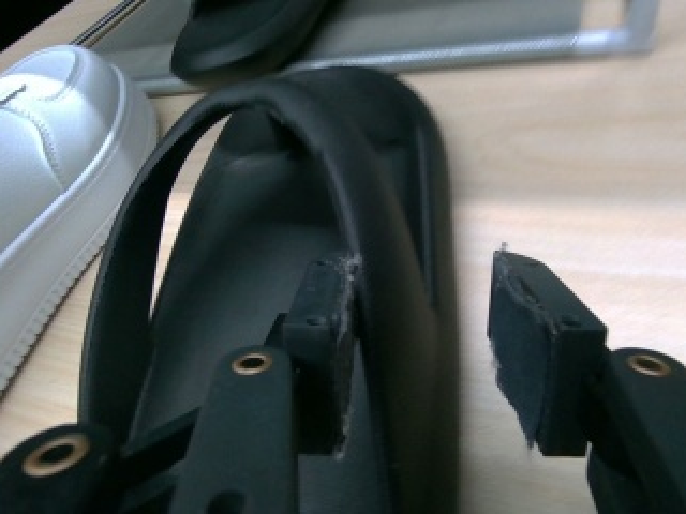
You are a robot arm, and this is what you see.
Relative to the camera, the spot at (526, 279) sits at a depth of eighty-four millimetres.
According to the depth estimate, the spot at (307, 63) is two hundred eighty-five millimetres from the camera.
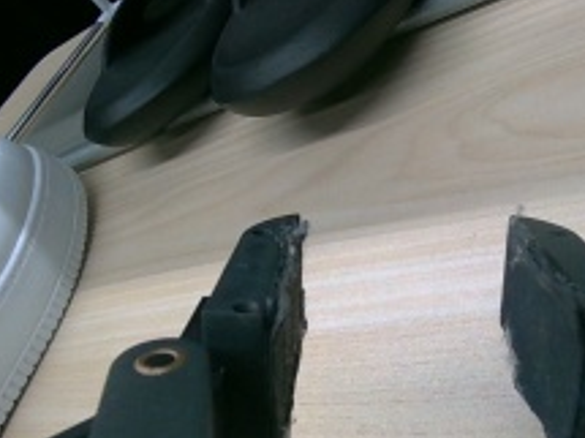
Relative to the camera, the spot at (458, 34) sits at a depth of two hundred nine millimetres.
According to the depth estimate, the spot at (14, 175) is two hundred ninety-four millimetres from the camera.
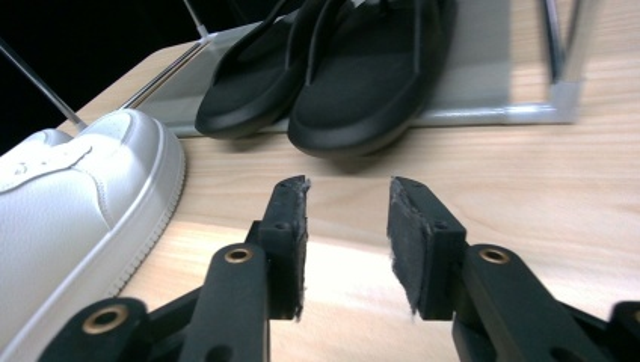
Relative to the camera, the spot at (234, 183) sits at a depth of two hundred forty-eight millimetres.
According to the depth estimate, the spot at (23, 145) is three hundred one millimetres from the camera.
